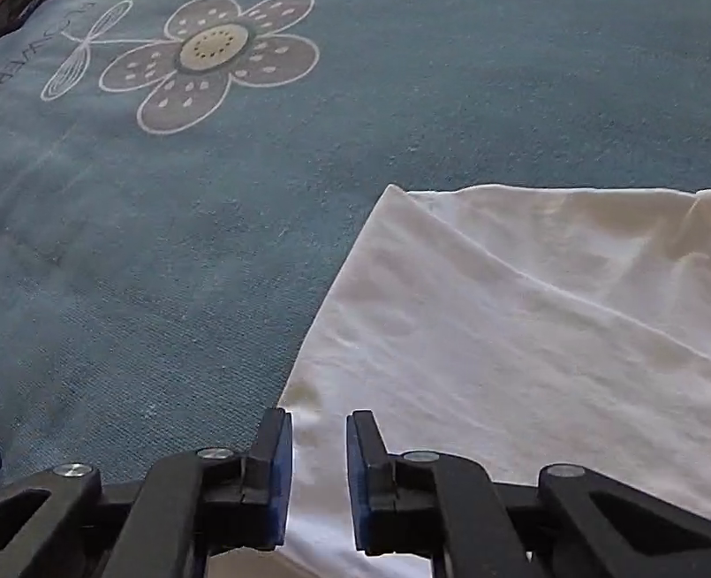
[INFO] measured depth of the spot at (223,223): 12.8 inches
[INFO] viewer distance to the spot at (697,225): 10.0 inches
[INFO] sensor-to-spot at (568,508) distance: 3.2 inches
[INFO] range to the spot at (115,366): 11.1 inches
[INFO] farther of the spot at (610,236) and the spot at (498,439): the spot at (610,236)
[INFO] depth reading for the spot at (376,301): 10.5 inches
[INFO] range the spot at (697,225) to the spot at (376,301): 5.6 inches
